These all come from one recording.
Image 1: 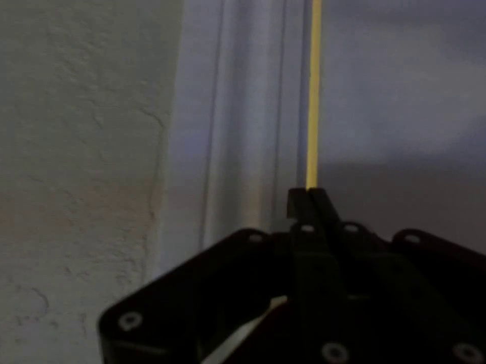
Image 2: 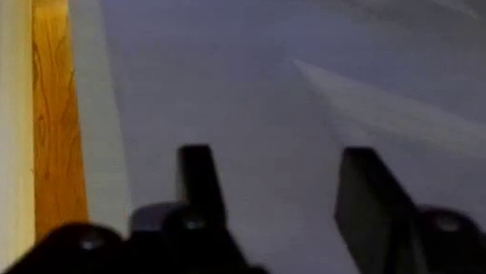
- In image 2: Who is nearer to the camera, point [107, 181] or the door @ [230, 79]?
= point [107, 181]
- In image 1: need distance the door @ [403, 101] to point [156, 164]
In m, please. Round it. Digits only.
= 0.14
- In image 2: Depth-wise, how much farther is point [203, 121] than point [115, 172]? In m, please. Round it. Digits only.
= 0.04
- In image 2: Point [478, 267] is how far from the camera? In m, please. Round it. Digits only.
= 0.11
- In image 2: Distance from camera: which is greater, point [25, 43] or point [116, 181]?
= point [25, 43]
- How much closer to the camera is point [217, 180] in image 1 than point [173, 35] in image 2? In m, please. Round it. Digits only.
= 0.12
